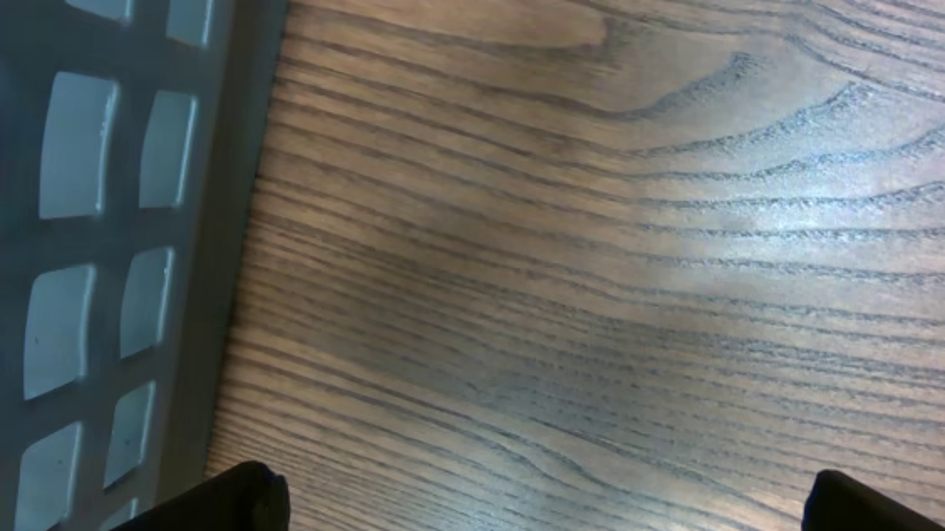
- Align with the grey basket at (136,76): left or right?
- Left for the grey basket at (136,76).
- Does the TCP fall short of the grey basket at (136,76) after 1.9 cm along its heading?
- yep
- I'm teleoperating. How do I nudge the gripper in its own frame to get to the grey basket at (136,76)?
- You'd move 7.7 cm to the left, 6.6 cm up and 4.2 cm forward.
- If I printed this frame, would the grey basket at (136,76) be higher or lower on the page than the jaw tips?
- In the frame, the grey basket at (136,76) appears higher than the jaw tips.
